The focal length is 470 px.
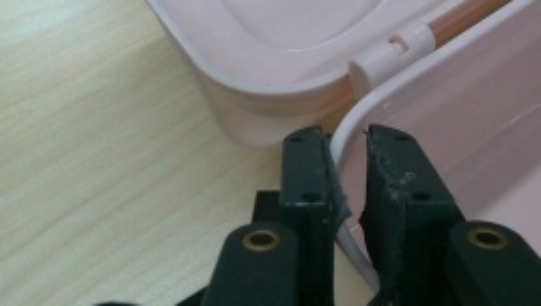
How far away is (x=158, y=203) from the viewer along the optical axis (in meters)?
0.233

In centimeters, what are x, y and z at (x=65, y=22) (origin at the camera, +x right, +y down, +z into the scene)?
(-12.0, -7.7, 28.3)

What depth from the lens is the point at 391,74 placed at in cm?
9.0

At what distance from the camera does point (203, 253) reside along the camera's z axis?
0.221 m

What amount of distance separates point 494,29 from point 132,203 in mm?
188

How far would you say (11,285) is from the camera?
0.222 m

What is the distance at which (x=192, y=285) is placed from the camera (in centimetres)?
21.6

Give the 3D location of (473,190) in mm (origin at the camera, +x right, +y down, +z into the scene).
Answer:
(99, 18, 222)

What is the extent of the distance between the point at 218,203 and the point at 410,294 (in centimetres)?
16.2

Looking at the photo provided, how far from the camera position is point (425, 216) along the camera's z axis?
0.072 meters

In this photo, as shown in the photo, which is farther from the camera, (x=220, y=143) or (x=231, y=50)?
(x=220, y=143)

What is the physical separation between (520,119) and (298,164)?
7.63 inches

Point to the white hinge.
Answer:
[391,57]

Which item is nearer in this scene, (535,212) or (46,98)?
(535,212)

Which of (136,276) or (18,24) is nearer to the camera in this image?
(136,276)

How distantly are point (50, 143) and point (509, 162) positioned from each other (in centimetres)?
23.4

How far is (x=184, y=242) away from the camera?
8.82 inches

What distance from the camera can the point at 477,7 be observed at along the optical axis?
10.9 cm
